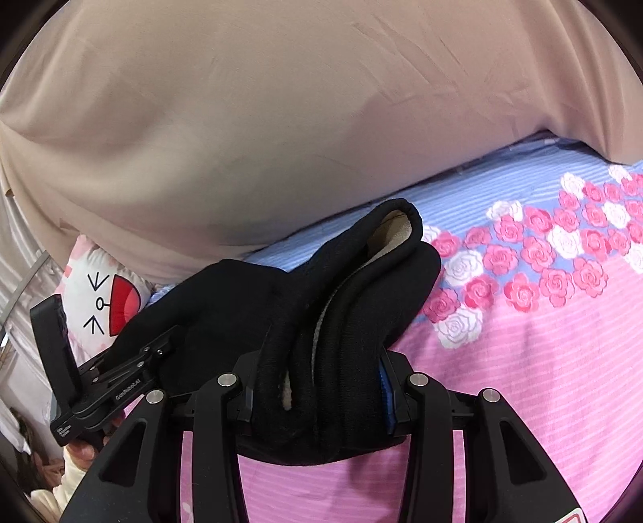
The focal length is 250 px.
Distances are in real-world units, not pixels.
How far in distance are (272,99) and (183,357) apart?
0.234 metres

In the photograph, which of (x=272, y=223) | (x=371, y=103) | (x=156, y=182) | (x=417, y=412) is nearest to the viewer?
(x=417, y=412)

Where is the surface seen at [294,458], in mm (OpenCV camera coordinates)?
(-12, 72, 76)

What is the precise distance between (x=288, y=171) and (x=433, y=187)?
0.530ft

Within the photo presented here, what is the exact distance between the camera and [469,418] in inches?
2.49

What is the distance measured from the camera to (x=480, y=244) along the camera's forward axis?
0.592 ft

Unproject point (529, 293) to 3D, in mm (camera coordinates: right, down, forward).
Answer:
(142, 15, 130)

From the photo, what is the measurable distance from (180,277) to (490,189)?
23.52 inches

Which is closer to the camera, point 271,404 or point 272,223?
point 271,404

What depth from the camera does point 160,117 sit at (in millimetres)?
161

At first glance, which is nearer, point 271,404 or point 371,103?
point 271,404

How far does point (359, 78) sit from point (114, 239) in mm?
552

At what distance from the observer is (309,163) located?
0.670ft

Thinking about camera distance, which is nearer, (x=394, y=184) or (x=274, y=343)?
(x=274, y=343)

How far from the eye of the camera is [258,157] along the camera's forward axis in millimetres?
196

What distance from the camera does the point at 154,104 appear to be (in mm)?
150

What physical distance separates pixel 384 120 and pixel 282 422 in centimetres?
20.3

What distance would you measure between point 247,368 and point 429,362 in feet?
0.383

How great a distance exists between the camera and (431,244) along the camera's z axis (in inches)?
8.47

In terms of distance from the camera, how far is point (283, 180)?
0.726 feet

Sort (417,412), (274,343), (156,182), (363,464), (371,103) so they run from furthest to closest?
(156,182)
(371,103)
(363,464)
(274,343)
(417,412)

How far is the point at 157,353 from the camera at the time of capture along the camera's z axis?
0.181 m

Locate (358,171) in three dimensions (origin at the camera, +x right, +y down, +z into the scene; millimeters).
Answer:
(31, -92, 219)
